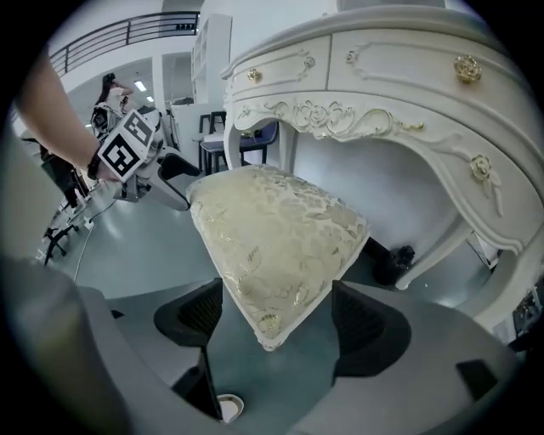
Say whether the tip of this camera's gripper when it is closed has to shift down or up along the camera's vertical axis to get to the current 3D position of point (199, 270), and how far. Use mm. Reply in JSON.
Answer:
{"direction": "down", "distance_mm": 195}

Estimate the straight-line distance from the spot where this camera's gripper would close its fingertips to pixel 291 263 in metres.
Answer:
0.036

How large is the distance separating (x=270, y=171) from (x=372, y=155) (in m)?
0.473

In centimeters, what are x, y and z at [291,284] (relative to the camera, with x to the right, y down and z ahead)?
(1.7, 6.7, 12.1)

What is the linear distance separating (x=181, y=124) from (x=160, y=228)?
1.096 m

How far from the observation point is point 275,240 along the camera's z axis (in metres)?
0.151

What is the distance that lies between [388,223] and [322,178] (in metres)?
0.423

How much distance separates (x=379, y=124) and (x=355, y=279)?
0.618m

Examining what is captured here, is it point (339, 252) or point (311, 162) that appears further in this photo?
point (311, 162)

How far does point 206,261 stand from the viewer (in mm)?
571

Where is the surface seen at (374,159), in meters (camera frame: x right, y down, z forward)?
(0.428, -0.254, 0.441)

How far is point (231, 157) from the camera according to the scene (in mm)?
557

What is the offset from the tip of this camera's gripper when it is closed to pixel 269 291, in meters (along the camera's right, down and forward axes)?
(0.002, 0.020, 0.010)

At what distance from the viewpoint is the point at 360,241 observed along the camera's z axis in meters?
0.171

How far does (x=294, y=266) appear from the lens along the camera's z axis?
0.130 meters

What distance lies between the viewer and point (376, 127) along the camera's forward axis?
0.125 meters

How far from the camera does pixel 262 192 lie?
8.97 inches

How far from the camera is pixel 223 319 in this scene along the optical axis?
396 millimetres

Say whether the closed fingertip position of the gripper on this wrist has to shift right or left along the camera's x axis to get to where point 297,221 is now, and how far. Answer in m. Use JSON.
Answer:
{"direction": "right", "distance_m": 0.038}

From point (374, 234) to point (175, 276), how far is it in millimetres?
1006

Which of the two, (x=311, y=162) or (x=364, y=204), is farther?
(x=311, y=162)

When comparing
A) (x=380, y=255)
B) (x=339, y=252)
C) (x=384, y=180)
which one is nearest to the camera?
(x=339, y=252)

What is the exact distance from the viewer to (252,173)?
0.293m

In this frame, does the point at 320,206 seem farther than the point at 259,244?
Yes

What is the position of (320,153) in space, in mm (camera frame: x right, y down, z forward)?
(254, -359, 643)

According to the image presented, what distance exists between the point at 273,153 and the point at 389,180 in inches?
30.24

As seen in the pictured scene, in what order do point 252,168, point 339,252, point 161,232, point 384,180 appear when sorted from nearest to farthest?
point 339,252, point 252,168, point 384,180, point 161,232
